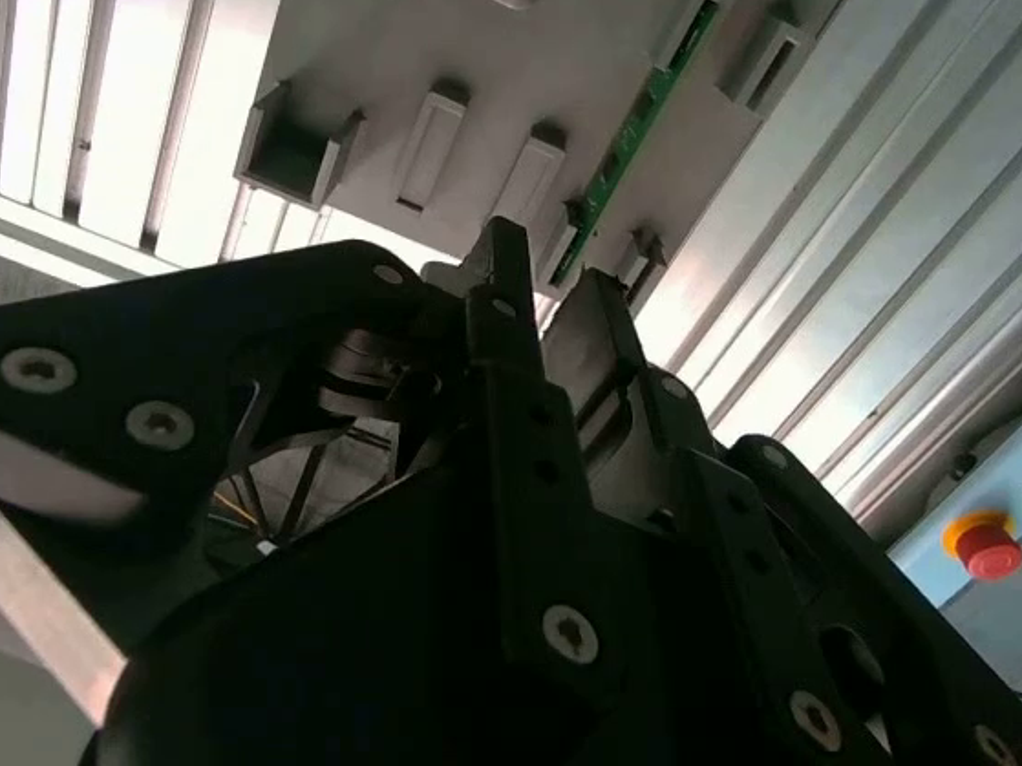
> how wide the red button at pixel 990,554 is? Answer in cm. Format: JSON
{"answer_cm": 2.8}
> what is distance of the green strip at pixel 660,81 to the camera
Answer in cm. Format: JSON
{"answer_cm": 29.5}
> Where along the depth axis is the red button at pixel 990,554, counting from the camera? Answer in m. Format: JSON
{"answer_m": 0.375}
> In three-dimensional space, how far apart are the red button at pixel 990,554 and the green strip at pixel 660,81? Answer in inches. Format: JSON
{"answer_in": 11.9}
